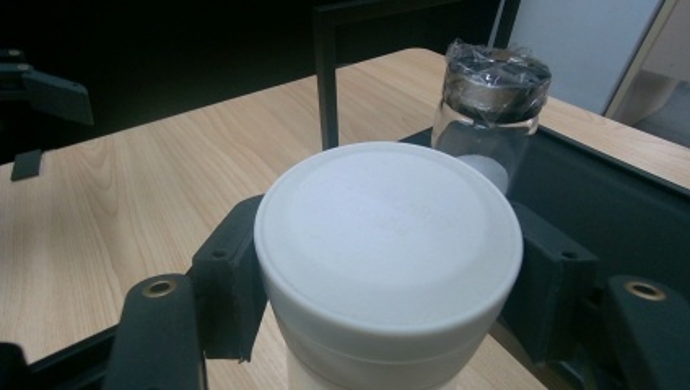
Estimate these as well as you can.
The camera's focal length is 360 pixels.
Between pixel <49, 314> and pixel <181, 236>, how far is it, in cm?
9.8
Between pixel <132, 317> and pixel <311, 145>, how far is it, in cm?
35.2
Between pixel <337, 288> and pixel <142, 254>, how far is it, in cm?
26.9
Is pixel <311, 145> nearer the camera than pixel <173, 259>, or is it the reverse?
pixel <173, 259>
How far does the camera sit from pixel <337, 288>, in cm?
6.8
Does pixel <181, 236> sit beyond the 10cm mark from the camera?
Yep
Hey, which is nearer the camera, pixel <132, 317> or pixel <142, 254>?
pixel <132, 317>
Give me the depth of pixel <49, 314>. Answer in cm.
24.1
